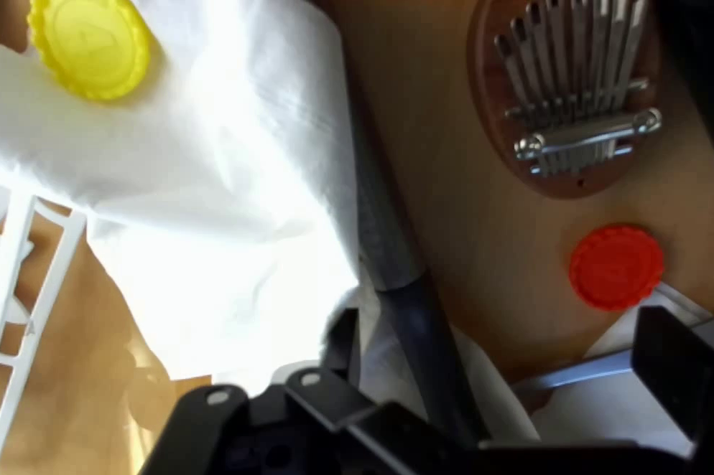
Trimming the image upward from its lower edge, which of the red token at (615, 267) or the thumb piano is the last to be trimmed off?
A: the red token B: the thumb piano
B
In a selfie-style mirrored version of this photo, is the thumb piano on the left side?
A: no B: yes
B
If this photo were rotated a quarter turn clockwise, which part would the thumb piano end up in, bottom or top?
A: top B: bottom
B
